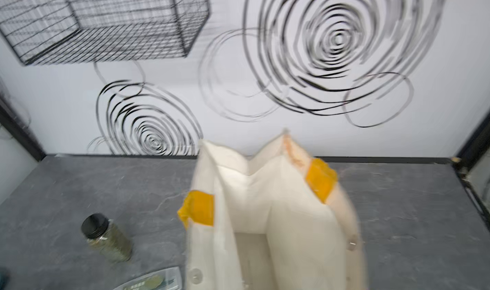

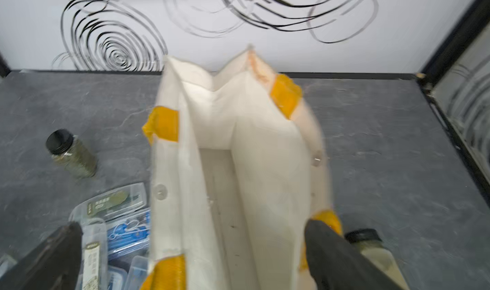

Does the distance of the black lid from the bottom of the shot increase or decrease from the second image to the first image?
Decrease
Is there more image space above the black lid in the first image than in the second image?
Yes
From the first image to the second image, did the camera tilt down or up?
Down
